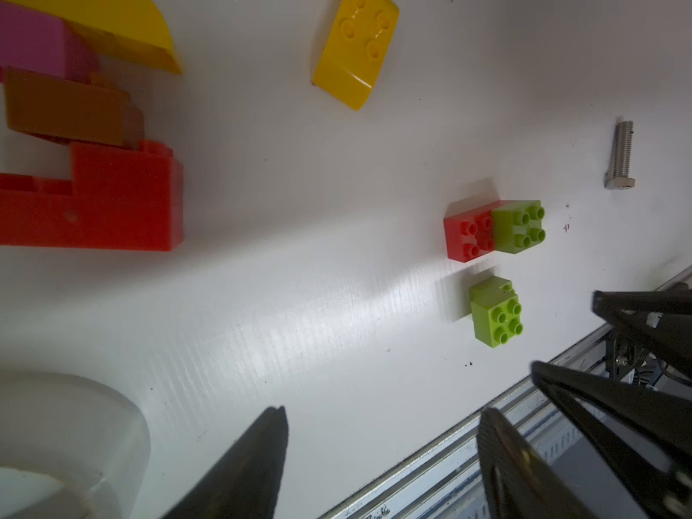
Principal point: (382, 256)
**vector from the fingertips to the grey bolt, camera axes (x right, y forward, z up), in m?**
(0.247, 0.206, 0.153)

